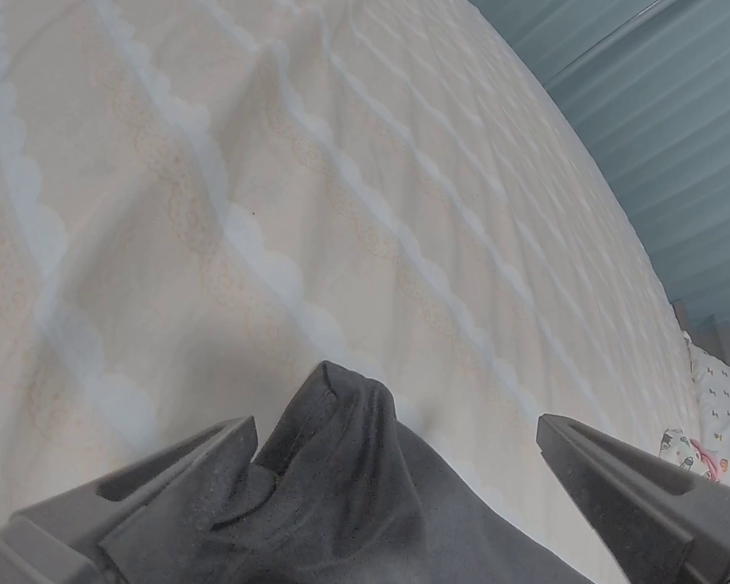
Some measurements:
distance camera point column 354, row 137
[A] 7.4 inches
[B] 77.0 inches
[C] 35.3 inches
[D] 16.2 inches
[A] 7.4 inches
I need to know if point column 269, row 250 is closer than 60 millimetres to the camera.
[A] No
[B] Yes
[A] No
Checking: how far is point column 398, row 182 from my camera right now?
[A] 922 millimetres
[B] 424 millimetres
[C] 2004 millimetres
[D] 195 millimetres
[D] 195 millimetres
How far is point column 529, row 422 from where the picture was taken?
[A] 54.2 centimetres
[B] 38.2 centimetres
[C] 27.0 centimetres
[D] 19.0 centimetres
[D] 19.0 centimetres
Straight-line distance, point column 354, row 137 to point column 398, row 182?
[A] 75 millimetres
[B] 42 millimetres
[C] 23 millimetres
[B] 42 millimetres
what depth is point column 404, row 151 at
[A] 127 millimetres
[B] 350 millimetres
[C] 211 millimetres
[C] 211 millimetres
